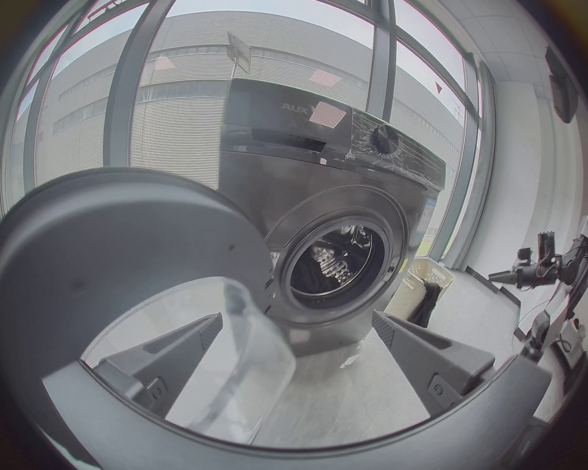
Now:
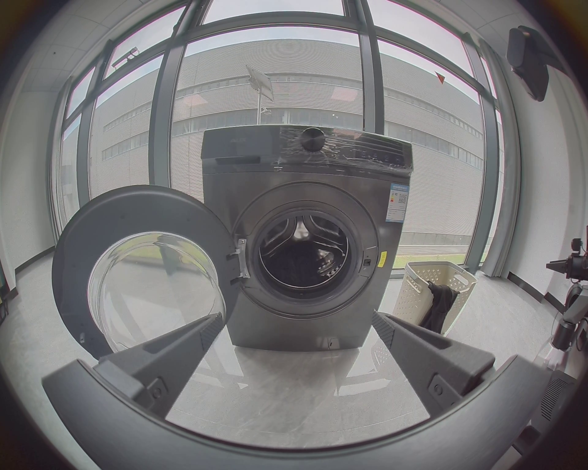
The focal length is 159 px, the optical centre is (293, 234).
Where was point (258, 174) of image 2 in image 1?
[316, 168]
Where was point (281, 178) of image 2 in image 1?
[343, 179]
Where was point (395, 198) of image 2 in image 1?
[426, 212]
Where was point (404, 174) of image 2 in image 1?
[437, 191]
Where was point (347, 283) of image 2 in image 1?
[371, 289]
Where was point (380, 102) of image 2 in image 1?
[389, 100]
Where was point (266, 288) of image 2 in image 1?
[293, 305]
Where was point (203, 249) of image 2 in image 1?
[245, 287]
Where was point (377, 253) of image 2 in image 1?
[401, 260]
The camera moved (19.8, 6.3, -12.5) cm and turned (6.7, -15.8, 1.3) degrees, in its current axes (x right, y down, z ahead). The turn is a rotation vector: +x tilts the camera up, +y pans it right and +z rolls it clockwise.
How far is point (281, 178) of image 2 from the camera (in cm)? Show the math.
Same point in image 1: (343, 179)
Lens distortion: small
With the camera's turn undone = (343, 179) rotated by (-6.7, 15.8, -1.3) degrees = (393, 192)
Parallax in x = 393 - 281 = 112 px
Pixels from centre = 393 - 293 = 100 px
Depth = (focal length × move right - pixels from centre × move ahead) / parallax = (159 × 19.8 - 100 × (-12.5)) / 112 = (3148.2 - (-1250)) / 112 = 4398.2 / 112 = 39.3 cm
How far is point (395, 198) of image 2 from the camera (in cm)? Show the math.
Same point in image 1: (426, 212)
Lens distortion: too large to triangulate
Depth by eye ≈ 39.6 cm
